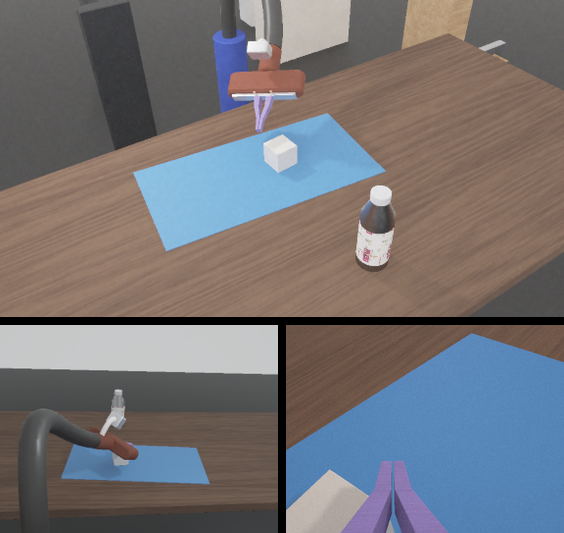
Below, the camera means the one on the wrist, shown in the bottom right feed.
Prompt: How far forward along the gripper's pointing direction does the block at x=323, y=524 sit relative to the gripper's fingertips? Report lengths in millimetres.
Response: 10 mm in the pointing direction.

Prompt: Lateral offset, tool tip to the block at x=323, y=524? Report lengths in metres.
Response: Just about 0.036 m left.

